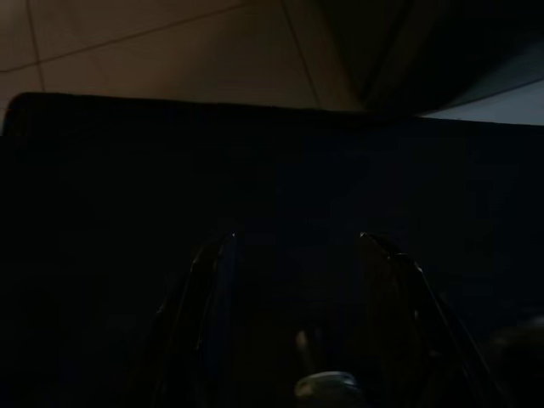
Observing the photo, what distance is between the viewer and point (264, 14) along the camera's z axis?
845 millimetres

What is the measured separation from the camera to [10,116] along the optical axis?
0.804 meters

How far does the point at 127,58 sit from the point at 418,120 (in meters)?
0.710

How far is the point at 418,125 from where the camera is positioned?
74.6 centimetres

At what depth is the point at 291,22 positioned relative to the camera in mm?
839

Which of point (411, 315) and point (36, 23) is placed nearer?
point (411, 315)

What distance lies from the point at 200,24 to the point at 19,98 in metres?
0.473

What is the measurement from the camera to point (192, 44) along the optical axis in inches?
32.96

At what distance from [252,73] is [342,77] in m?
0.218

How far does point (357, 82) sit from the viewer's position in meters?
0.768

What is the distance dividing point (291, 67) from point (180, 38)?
289 millimetres

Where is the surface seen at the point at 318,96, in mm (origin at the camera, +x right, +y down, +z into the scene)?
(109, -253, 797)

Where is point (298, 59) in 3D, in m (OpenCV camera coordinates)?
(0.065, -0.351, 0.820)

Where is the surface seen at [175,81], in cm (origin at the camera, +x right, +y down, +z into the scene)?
(-23.3, -29.7, 81.9)

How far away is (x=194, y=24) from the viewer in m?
0.847

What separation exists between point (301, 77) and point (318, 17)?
6.83 inches

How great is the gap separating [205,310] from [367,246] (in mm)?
57

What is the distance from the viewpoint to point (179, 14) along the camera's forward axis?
85.3 centimetres

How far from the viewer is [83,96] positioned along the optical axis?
0.811 m

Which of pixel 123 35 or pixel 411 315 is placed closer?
pixel 411 315
